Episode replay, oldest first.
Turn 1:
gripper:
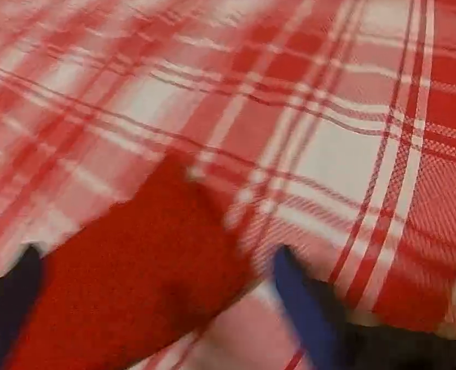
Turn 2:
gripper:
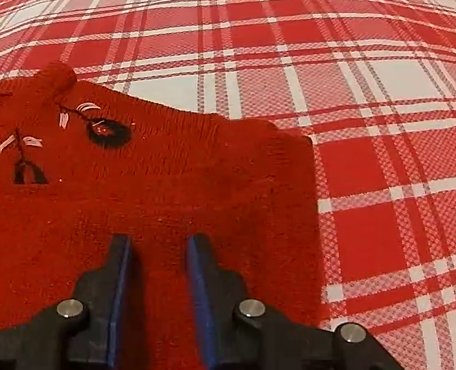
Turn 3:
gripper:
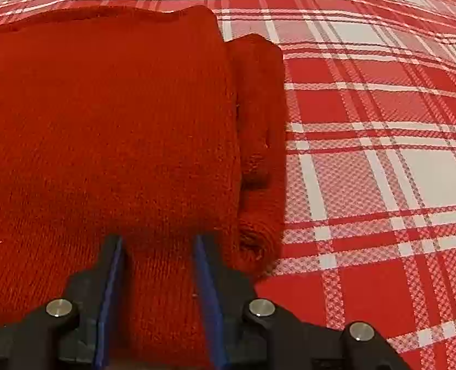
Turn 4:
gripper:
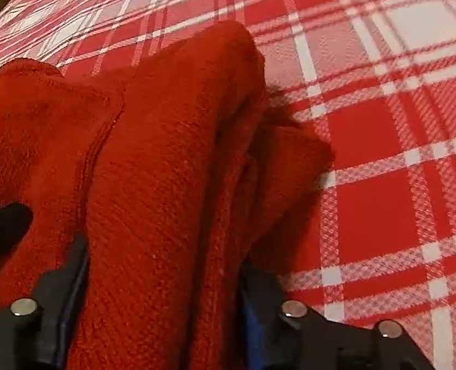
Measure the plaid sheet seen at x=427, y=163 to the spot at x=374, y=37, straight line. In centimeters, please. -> 8.5
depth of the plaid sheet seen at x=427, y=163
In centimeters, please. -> 12.0
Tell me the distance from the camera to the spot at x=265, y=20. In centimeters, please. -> 20.6
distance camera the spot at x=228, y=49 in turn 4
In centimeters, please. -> 12.1
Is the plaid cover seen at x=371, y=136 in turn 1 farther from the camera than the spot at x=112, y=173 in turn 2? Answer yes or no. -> Yes
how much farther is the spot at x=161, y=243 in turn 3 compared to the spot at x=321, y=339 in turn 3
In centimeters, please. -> 3.7
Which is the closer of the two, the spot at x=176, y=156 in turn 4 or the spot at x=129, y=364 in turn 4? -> spot at x=129, y=364 in turn 4
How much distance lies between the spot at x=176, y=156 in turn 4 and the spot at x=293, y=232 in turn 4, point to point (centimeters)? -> 5.6
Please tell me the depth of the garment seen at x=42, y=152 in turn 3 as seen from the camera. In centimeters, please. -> 12.7
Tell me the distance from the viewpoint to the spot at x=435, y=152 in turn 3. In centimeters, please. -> 17.5
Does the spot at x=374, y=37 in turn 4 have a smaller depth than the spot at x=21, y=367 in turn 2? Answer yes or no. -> No
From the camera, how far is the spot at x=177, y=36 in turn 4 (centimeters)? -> 23.0
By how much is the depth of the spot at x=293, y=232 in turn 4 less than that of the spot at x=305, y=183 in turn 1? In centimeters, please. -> 5.0
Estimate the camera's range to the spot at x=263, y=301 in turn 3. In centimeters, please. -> 8.2
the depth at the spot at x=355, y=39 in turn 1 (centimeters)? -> 23.6
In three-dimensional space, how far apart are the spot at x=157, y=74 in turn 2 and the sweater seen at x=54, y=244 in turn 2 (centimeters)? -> 12.7
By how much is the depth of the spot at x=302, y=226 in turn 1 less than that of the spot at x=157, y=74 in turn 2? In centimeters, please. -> 3.7
